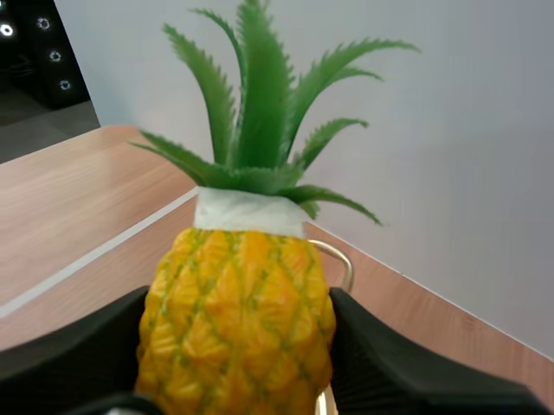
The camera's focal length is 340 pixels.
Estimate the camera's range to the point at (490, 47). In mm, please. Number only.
209
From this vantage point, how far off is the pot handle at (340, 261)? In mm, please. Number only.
374
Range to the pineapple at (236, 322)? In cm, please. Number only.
7.8
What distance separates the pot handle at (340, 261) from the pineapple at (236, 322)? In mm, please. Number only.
307
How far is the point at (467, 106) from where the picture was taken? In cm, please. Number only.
23.6
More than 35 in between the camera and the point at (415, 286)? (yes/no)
No.
